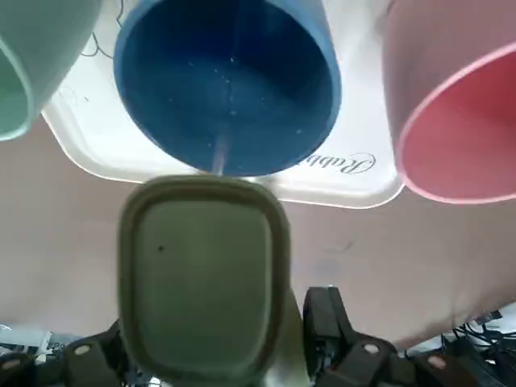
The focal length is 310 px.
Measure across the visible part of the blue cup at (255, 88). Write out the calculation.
Actual size ≈ 7.5 cm
Endpoints: (117, 88), (340, 88)
Apparent size = 340 - 117 = 223 px
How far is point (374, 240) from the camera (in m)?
0.37
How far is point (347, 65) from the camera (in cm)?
20.4
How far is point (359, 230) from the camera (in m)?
0.36
